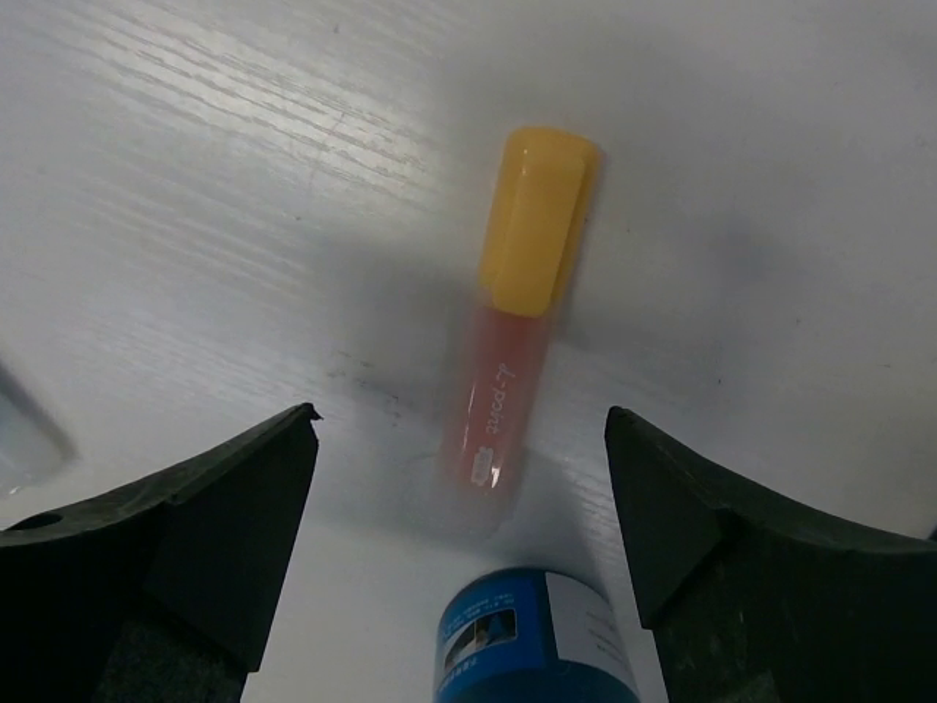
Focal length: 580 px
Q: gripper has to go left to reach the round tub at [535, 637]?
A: no
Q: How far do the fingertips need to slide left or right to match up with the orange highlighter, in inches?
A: right by 0.5
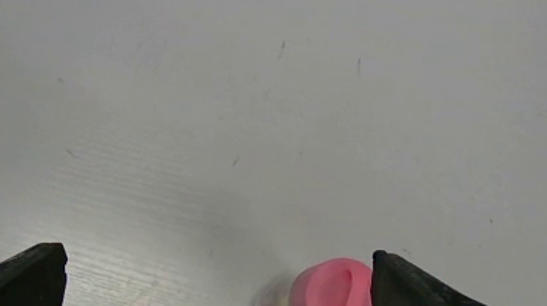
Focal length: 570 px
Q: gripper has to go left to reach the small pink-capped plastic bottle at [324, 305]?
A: no
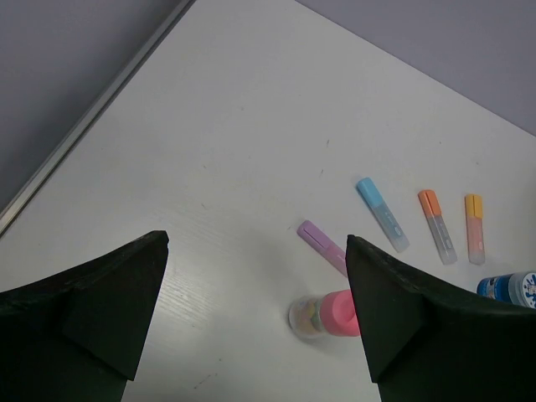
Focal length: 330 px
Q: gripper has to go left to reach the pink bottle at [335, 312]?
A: no
